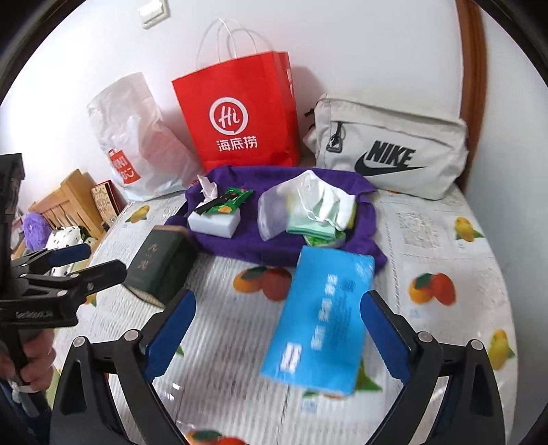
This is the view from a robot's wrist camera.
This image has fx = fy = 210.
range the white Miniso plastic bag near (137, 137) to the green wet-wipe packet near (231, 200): 26.5 centimetres
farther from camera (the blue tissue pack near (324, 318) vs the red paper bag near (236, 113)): the red paper bag
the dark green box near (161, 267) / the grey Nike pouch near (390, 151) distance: 42.7 centimetres
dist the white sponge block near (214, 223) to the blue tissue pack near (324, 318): 22.9 centimetres
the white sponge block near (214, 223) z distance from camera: 33.2 centimetres
